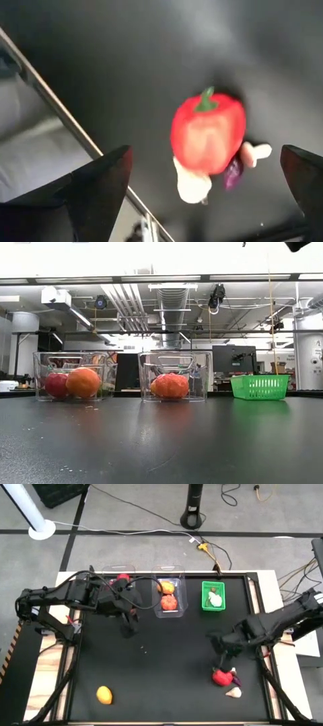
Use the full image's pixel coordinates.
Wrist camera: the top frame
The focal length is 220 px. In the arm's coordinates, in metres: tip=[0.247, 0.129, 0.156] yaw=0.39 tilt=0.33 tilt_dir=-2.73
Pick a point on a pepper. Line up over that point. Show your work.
Pepper: at (208, 140)
Where the gripper would land: (247, 89)
Gap right in the picture ≈ -0.025 m
Gap up in the picture ≈ -0.034 m
Picture right, in the arm's axes = (cos(yaw), sin(yaw)) = (cos(0.39), sin(0.39)) = (0.925, 0.380)
Picture up, in the arm's axes = (-sin(yaw), cos(yaw)) = (-0.380, 0.925)
Move = gap right × picture right + gap up × picture up = -0.025 × (0.925, 0.380) + (-0.034) × (-0.380, 0.925) = (-0.010, -0.041) m
Goal = tip + move = (0.247, 0.129) + (-0.010, -0.041) = (0.237, 0.088) m
Distance to move = √((-0.010)² + (-0.041)²) = 0.042 m
Already lined up (within 0.02 m)? 0.042 ≥ 0.02, so no
